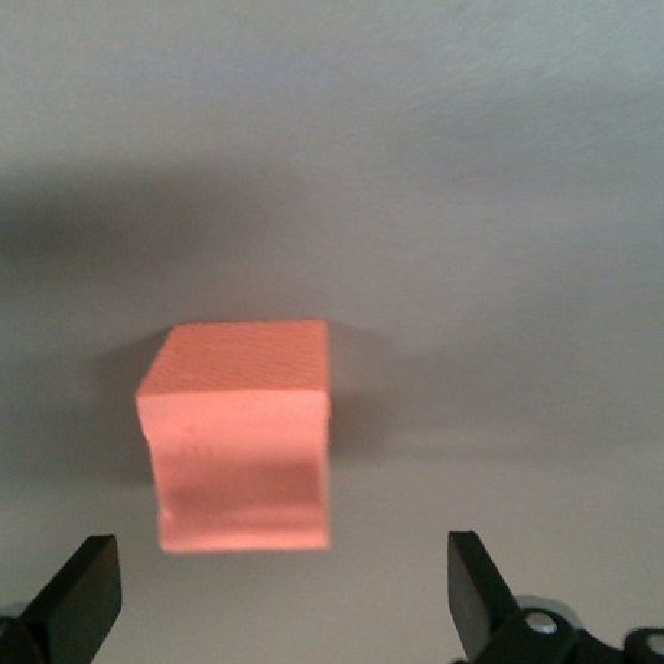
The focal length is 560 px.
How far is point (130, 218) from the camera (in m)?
0.209
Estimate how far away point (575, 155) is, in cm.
20.3
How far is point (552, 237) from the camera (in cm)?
21.5
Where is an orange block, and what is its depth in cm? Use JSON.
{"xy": [233, 396], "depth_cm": 16.7}
